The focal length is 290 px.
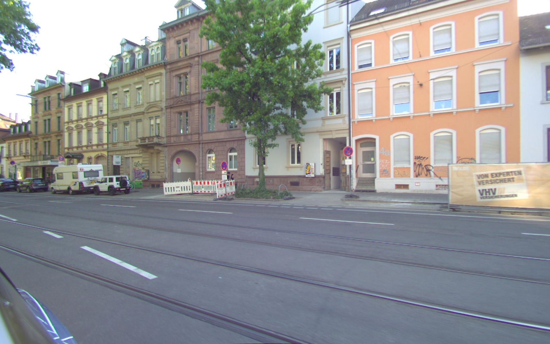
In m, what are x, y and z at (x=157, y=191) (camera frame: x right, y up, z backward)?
(-11.38, -1.95, -28.77)

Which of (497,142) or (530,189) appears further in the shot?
(497,142)

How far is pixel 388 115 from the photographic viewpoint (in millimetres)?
18919

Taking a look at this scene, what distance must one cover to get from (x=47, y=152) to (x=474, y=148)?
5309cm

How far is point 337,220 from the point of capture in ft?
31.6

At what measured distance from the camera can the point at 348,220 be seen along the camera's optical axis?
9.46 metres

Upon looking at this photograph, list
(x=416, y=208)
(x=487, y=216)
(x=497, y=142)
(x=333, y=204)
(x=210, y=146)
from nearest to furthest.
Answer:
(x=487, y=216)
(x=416, y=208)
(x=333, y=204)
(x=497, y=142)
(x=210, y=146)

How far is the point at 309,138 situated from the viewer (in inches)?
857

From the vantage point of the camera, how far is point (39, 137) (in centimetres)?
4452

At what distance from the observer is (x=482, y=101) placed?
16739 millimetres

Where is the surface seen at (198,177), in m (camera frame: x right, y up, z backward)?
(-7.01, -0.59, -27.51)

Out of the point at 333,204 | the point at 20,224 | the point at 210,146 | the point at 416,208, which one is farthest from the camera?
the point at 210,146

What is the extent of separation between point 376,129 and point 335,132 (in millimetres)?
2834

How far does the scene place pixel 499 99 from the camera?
53.1 ft

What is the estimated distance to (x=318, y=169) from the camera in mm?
21417

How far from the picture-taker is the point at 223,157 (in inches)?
1020

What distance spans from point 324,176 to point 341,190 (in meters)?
1.59

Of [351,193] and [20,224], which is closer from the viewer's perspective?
[20,224]

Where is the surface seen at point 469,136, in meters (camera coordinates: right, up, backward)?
(11.61, 2.00, -16.71)

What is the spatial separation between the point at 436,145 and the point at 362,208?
8.00 metres

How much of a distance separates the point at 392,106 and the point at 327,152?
550cm

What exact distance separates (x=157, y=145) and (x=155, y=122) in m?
3.09

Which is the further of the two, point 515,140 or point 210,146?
point 210,146
